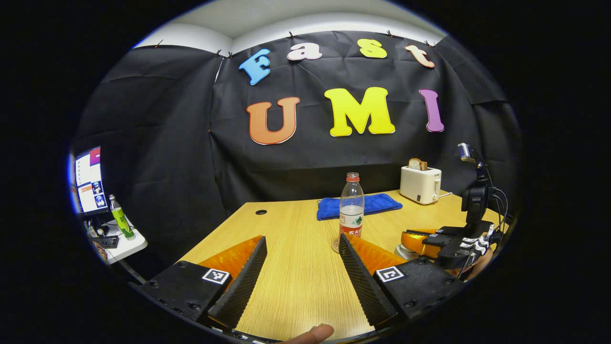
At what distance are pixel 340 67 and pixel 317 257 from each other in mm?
964

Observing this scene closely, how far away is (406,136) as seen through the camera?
2.076 feet

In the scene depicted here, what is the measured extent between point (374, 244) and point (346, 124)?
593 millimetres

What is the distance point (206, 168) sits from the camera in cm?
68.5

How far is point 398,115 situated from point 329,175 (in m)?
0.52

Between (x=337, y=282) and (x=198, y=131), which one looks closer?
(x=337, y=282)

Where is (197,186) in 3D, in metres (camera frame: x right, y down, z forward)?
(-0.540, 0.073, 0.625)

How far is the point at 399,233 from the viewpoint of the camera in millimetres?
354

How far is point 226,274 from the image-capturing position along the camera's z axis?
0.217 ft

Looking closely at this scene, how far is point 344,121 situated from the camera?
0.67 metres

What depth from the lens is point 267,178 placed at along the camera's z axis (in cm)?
76.6

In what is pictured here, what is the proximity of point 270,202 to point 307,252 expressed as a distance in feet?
1.46

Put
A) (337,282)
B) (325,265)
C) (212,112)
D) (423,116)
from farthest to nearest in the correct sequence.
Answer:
(212,112), (423,116), (325,265), (337,282)

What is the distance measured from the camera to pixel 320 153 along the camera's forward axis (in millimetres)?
711

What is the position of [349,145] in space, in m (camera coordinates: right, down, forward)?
(0.214, -0.156, 0.688)

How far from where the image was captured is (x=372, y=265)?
0.08 meters

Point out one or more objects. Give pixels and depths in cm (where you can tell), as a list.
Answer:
- teapot [405, 252]: 19.9 cm
- clear water bottle [352, 205]
- side desk [121, 241]
- wooden table [296, 272]: 26.5 cm

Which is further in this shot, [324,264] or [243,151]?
[243,151]
